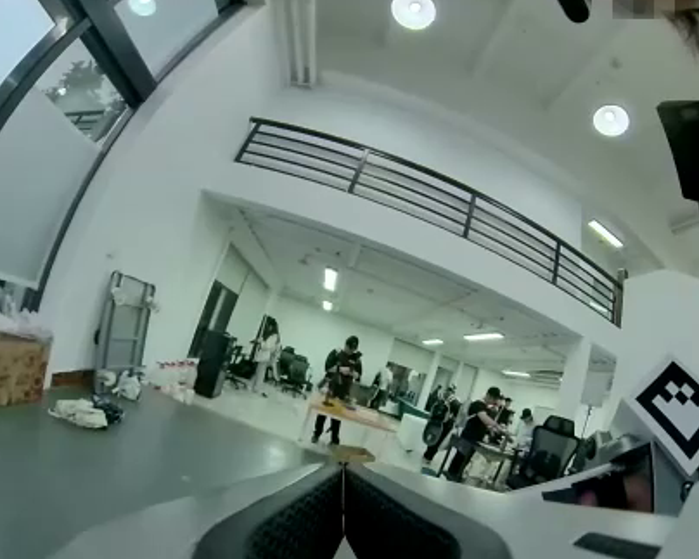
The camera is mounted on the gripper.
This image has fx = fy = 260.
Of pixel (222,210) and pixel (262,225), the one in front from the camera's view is pixel (222,210).
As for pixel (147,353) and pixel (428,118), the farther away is pixel (428,118).
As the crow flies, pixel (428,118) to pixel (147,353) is 16 feet.
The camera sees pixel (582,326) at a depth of 10 feet.
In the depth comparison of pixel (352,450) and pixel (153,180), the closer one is pixel (153,180).
